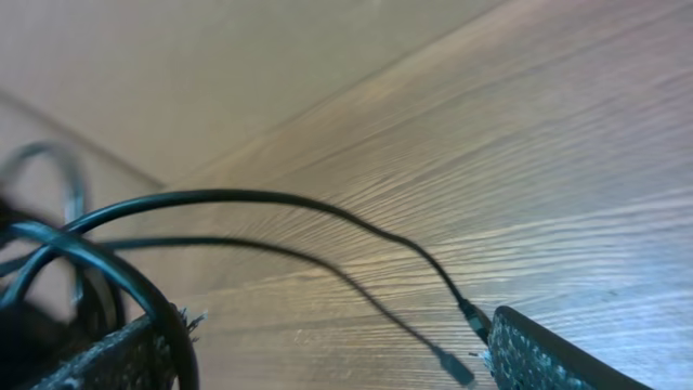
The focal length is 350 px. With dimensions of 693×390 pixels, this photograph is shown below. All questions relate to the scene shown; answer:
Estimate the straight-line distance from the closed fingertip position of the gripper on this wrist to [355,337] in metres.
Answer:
0.334

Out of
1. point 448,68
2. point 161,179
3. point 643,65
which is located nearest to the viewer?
point 643,65

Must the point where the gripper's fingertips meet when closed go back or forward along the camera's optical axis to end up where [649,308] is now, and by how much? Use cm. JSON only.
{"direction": "forward", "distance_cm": 16.5}

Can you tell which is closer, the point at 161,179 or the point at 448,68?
the point at 448,68

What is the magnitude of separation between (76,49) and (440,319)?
81.1 centimetres

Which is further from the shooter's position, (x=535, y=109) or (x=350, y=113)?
(x=350, y=113)

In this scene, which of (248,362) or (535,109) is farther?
(248,362)

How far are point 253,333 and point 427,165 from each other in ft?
1.123

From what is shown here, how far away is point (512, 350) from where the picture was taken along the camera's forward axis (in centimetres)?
8.2

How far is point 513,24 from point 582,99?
185 mm

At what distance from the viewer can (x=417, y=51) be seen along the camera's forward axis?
61.0 centimetres

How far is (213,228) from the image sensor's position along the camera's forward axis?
0.744 meters

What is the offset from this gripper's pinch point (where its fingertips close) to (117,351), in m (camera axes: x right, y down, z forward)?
(-0.043, -0.005, -0.029)

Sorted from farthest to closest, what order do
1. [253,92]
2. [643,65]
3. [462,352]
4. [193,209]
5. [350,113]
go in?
[193,209] → [253,92] → [350,113] → [643,65] → [462,352]

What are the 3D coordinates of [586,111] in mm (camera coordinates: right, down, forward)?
(256, -87, 367)

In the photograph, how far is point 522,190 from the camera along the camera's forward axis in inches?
14.47

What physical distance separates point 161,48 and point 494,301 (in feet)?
2.287

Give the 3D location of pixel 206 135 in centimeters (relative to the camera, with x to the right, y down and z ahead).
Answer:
(-33.2, -13.9, 85.0)

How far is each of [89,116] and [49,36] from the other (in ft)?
0.692

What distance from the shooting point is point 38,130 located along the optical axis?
0.869m

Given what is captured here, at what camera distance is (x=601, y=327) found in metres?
0.271

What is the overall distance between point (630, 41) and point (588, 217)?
0.701 ft

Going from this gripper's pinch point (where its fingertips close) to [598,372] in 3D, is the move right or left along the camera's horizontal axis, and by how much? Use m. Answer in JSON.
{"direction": "right", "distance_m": 0.045}

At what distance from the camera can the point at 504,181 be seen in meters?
0.385

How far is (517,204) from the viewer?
1.192 ft

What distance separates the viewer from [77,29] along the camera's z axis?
644 millimetres

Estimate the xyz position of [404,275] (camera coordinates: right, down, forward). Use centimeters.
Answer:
(7.0, 9.4, 40.3)
